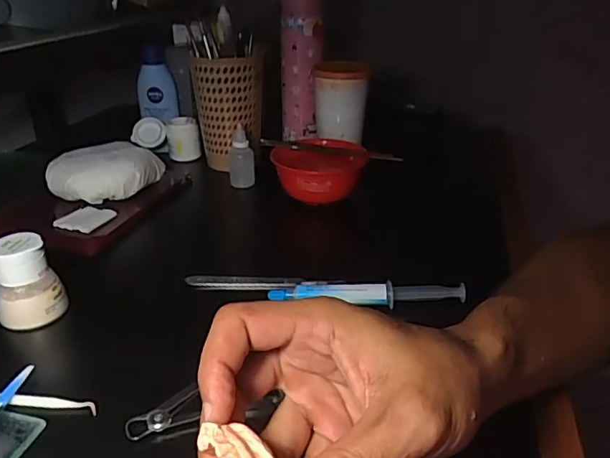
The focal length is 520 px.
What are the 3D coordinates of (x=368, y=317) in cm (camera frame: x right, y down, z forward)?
(2.9, 4.0, 23.2)

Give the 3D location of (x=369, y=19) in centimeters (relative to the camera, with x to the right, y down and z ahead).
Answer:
(10.0, -32.3, 79.9)

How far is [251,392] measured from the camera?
9.38 inches

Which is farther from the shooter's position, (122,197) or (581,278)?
(122,197)

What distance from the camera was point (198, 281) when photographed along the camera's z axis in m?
0.451

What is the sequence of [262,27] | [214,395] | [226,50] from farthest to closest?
1. [262,27]
2. [226,50]
3. [214,395]

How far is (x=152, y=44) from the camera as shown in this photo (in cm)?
67.2

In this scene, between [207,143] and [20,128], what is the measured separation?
312mm

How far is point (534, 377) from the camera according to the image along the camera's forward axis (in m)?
0.282

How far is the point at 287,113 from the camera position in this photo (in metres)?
0.746

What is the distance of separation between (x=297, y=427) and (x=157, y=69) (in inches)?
23.34

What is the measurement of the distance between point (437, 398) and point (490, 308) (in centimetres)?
9.7

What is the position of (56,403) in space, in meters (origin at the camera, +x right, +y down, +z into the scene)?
(-0.157, 0.111, 0.328)

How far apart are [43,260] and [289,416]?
255 millimetres

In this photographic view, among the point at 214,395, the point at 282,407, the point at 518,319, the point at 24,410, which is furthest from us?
the point at 24,410

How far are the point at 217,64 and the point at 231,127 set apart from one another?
80mm

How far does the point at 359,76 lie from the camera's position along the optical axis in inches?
24.50

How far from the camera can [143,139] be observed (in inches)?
27.63

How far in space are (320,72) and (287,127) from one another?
14.3 cm

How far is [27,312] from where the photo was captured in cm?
39.3

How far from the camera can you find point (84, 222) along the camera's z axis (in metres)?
0.527

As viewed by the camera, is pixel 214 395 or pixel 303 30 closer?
pixel 214 395
